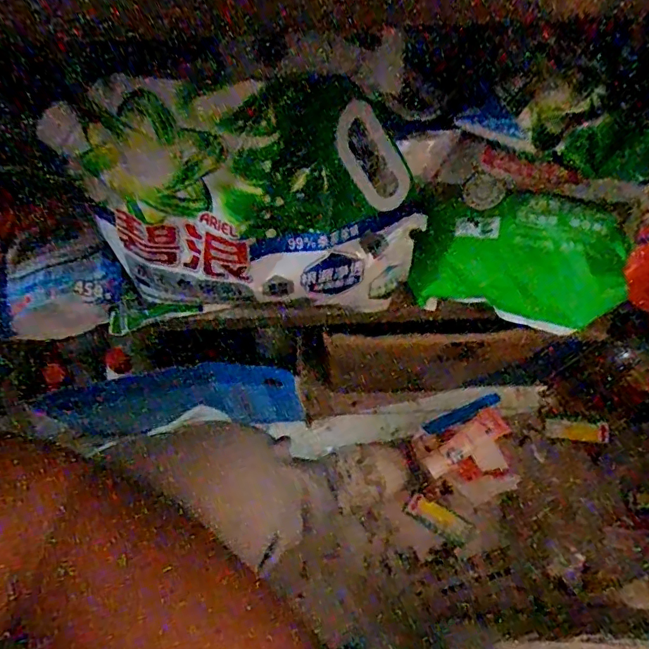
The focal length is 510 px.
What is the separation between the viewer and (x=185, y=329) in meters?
0.545

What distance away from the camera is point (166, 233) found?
427 mm

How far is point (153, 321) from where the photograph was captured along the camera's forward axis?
1.728 feet

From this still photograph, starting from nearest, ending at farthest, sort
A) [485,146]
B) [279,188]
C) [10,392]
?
[279,188], [485,146], [10,392]

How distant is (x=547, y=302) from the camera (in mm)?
485

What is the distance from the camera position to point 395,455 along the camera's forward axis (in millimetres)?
713

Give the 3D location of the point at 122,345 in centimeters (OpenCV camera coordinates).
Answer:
(-21.7, 2.2, 55.0)

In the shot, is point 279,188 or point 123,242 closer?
point 279,188

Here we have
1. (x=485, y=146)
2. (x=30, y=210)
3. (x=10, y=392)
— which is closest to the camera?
(x=30, y=210)

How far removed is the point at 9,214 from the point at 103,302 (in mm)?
110

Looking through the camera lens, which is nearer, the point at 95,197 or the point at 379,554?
the point at 95,197

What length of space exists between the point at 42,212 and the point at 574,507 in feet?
2.413

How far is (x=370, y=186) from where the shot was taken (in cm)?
45.0

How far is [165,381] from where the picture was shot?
600 millimetres

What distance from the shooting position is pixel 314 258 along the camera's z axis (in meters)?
0.428

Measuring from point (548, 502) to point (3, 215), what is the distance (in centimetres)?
74.0

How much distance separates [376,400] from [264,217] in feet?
1.450

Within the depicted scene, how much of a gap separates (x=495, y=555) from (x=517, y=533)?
43mm

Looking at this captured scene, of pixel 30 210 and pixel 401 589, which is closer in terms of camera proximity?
pixel 30 210

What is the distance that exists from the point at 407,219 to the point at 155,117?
8.83 inches

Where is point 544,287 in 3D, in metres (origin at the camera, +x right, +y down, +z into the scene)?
(0.205, -0.034, 0.478)

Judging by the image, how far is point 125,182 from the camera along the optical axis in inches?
15.56

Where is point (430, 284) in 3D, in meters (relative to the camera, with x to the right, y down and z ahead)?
(0.104, -0.040, 0.505)
